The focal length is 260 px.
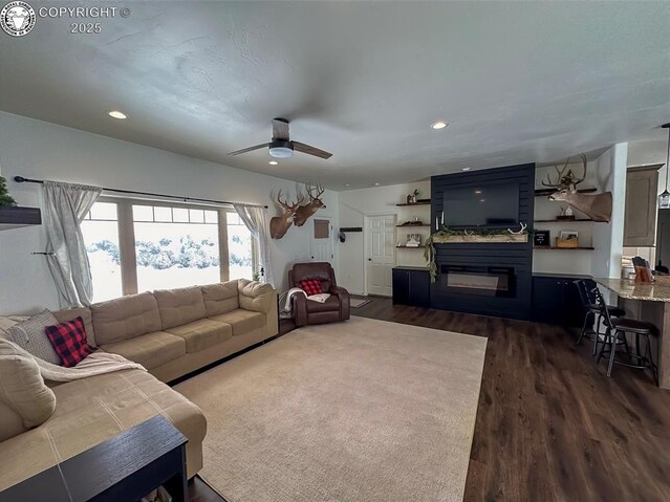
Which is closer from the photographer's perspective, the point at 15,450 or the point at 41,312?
the point at 15,450

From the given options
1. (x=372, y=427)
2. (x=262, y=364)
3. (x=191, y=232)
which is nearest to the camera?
(x=372, y=427)

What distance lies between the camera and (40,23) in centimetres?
140

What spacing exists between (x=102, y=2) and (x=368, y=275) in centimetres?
631

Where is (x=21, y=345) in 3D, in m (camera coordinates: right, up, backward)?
(-2.42, -0.73, -2.04)

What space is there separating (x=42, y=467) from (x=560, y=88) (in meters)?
4.03

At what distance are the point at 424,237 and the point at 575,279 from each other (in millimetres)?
2724

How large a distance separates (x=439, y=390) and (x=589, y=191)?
4.32 metres

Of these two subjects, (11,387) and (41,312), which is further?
(41,312)

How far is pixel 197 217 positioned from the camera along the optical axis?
161 inches

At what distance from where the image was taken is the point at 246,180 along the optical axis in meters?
4.69

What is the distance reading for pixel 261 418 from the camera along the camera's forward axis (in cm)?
228

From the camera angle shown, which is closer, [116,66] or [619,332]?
[116,66]

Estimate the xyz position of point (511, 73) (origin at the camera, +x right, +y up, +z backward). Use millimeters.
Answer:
(1263, 1271, -1903)

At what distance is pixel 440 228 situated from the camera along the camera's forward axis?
545 cm

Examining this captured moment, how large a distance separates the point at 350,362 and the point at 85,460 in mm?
2648

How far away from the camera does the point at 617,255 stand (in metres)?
3.67

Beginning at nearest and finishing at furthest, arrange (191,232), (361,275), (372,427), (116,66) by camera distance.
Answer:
(116,66) < (372,427) < (191,232) < (361,275)

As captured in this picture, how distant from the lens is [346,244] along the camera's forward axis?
23.7 feet

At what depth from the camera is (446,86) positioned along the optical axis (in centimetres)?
206

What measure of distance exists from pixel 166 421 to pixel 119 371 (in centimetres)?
145

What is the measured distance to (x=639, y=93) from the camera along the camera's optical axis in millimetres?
2198

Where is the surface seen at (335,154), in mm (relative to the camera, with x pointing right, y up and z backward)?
(-3, 1379, -3786)
